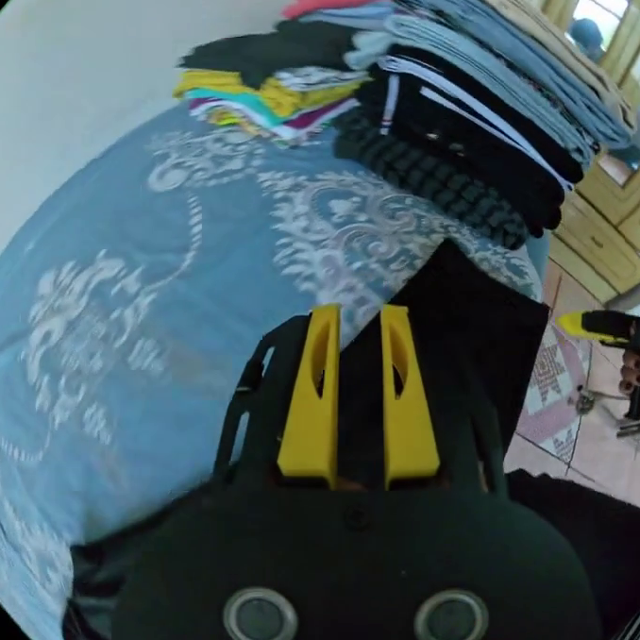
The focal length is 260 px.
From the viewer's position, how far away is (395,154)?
462 millimetres

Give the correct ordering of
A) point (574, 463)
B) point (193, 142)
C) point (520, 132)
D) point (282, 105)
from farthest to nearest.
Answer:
point (574, 463), point (193, 142), point (282, 105), point (520, 132)

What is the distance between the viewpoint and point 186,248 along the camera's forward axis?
44.2cm

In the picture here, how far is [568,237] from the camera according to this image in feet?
3.785

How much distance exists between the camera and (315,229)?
455mm

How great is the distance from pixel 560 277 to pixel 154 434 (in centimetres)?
213.3

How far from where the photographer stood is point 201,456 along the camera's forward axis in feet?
1.019

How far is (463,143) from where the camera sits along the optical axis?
0.371 metres

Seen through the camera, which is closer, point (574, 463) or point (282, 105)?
point (282, 105)

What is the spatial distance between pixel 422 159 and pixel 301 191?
0.251m

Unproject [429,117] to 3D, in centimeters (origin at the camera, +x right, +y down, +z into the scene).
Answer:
(18.8, -37.3, 37.2)

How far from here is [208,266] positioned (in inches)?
16.76

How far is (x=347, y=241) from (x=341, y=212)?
7.0cm

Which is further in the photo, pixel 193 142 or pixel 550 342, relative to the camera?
pixel 550 342

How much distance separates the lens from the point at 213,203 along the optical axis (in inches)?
19.13

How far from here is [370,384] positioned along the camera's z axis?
1.041ft

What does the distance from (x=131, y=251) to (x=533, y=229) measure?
2.614 feet

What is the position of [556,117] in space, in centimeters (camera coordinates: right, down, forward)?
(36.6, -33.4, 23.4)

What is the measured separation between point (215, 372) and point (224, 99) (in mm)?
666

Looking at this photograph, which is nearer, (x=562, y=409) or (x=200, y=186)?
(x=200, y=186)

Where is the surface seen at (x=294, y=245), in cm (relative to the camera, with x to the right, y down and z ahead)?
(-4.4, -12.5, 44.0)

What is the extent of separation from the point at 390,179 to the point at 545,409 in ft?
4.355

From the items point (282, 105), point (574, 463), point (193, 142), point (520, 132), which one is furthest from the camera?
point (574, 463)
